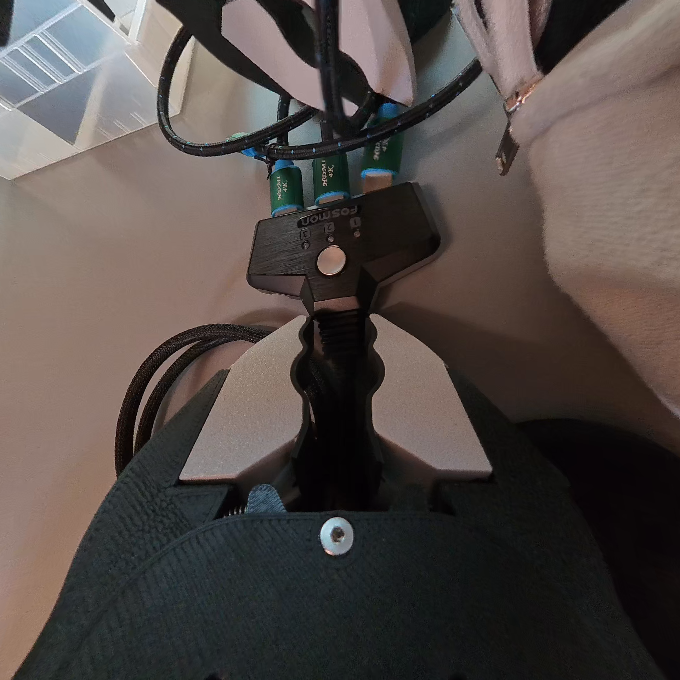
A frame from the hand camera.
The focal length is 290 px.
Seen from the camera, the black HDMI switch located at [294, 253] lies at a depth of 14.4 centimetres.
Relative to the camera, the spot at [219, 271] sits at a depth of 19.4 centimetres.
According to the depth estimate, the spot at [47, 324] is 24.6 centimetres from the camera.
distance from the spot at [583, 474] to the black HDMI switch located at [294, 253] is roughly 14.4 centimetres
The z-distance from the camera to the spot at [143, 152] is 25.7 centimetres.
